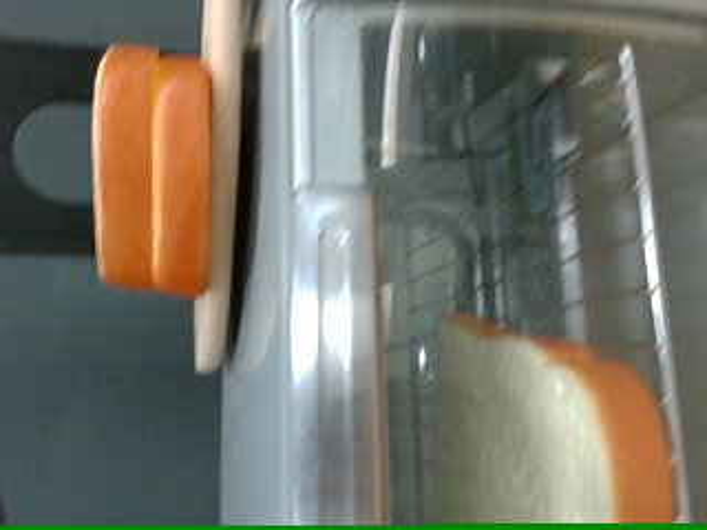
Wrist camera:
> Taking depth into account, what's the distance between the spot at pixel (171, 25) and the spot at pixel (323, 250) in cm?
38.9 cm.
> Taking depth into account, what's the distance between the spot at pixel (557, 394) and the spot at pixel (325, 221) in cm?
11.5 cm.
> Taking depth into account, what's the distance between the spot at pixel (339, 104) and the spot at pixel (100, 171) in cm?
9.1 cm.
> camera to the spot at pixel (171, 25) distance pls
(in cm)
48.5 cm.
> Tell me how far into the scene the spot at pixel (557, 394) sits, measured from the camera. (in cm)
23.0 cm.
